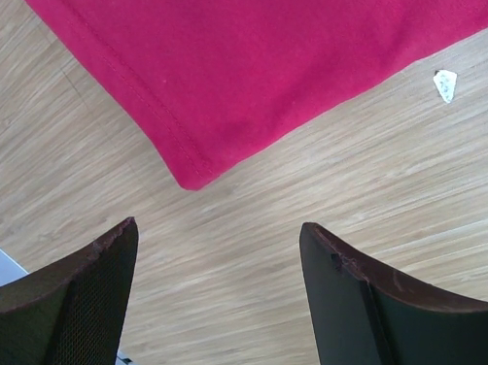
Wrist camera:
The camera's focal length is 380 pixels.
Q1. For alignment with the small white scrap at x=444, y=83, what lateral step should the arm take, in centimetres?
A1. right 10.2

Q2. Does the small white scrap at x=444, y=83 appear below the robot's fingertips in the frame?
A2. no

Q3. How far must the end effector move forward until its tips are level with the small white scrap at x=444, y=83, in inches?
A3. 2.4

